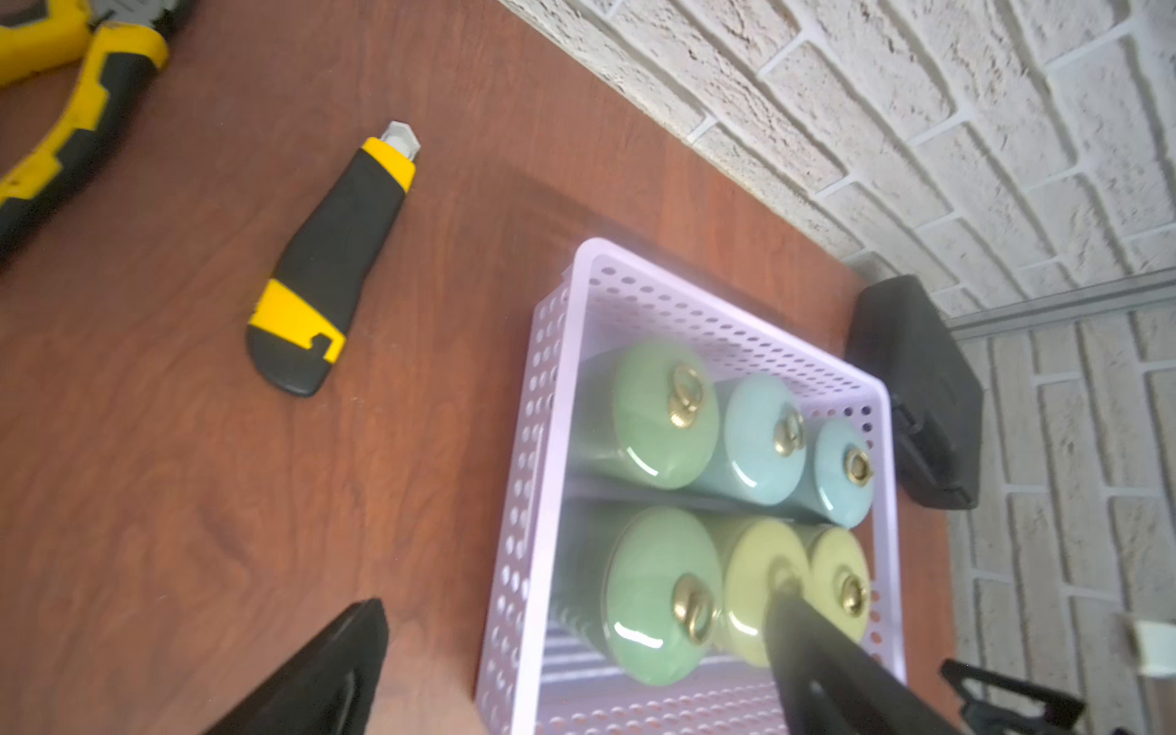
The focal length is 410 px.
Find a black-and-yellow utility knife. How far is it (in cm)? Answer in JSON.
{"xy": [296, 332], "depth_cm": 19.7}
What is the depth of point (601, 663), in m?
0.275
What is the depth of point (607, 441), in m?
0.219
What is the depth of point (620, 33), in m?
0.351
